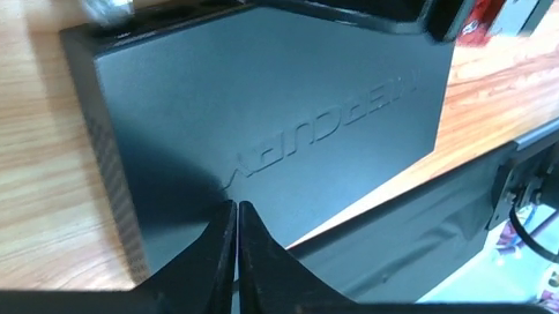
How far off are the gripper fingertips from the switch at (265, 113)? 3.4 cm
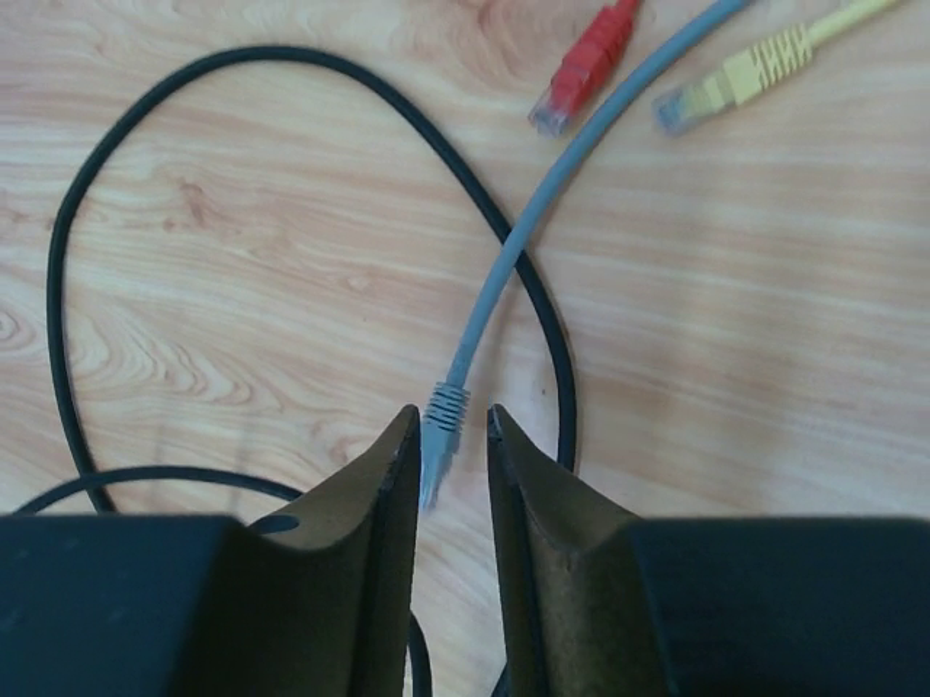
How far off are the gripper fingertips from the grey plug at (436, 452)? 5.5 cm
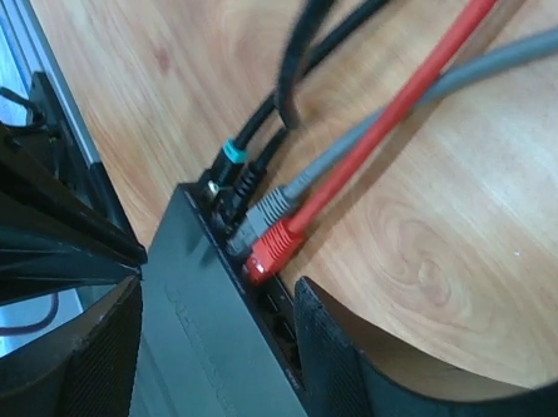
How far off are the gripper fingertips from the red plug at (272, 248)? 5.5 cm
